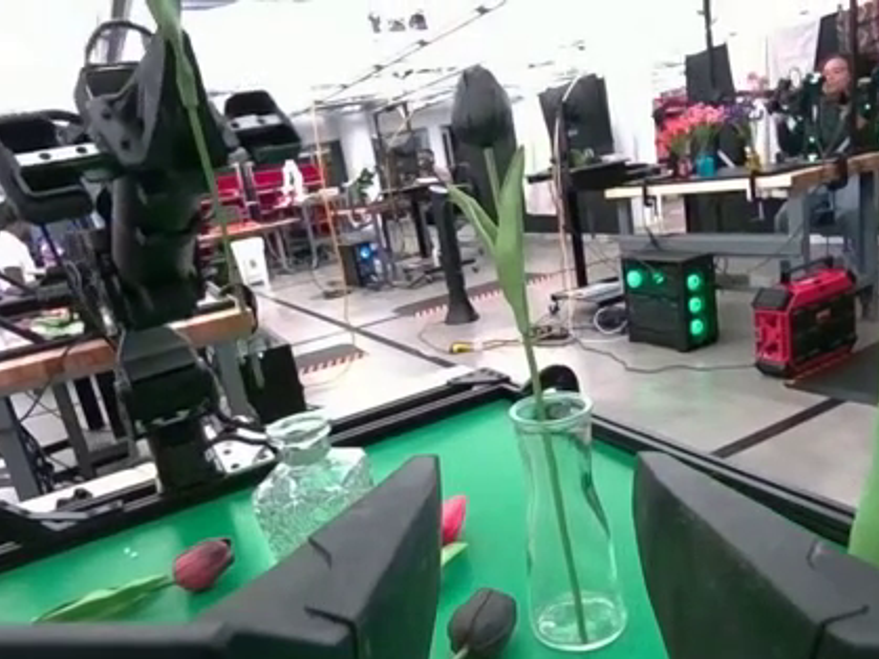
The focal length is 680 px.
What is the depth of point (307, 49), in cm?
519.4
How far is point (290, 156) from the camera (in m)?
0.485
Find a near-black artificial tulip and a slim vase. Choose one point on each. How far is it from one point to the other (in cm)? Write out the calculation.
Near-black artificial tulip: at (481, 626), depth ≈ 38.7 cm
Slim vase: at (580, 615), depth ≈ 38.8 cm
Offset across the image ≈ 5.7 cm
Depth offset = 38.8 - 38.7 = 0.1 cm
Straight-line distance = √(offset across the image² + depth offset²) = √(5.7² + 0.1²) = 5.7 cm
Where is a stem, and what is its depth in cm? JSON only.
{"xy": [556, 490], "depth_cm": 37.4}
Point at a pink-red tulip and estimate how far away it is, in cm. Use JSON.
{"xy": [202, 565], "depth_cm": 51.3}
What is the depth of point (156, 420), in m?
0.649
